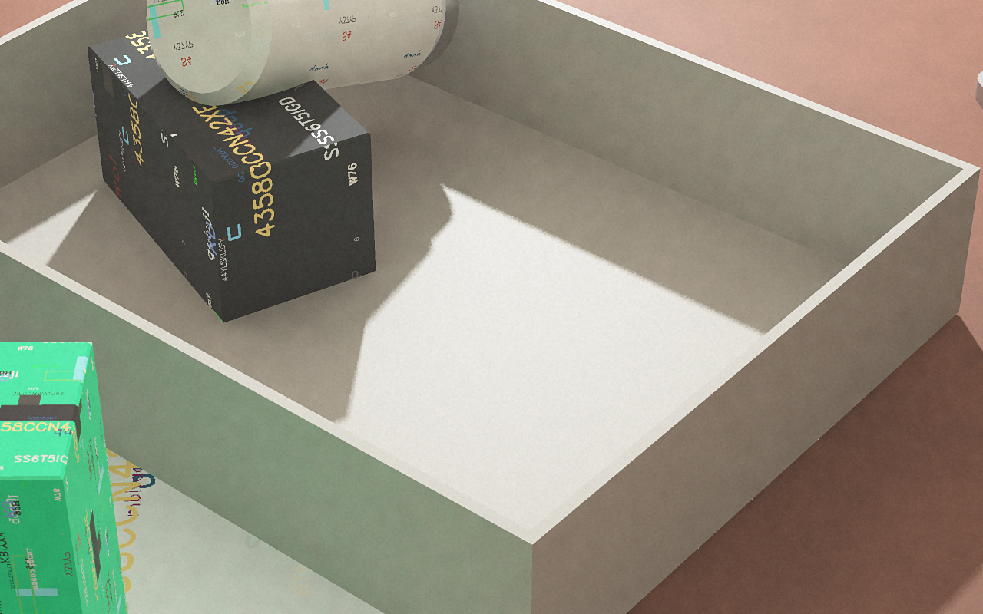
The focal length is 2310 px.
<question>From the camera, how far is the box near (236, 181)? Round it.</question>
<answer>96 cm.</answer>
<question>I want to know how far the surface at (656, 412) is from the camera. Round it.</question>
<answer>95 cm.</answer>
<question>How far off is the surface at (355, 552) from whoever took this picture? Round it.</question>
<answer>85 cm.</answer>
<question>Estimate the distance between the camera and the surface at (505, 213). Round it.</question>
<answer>106 cm.</answer>
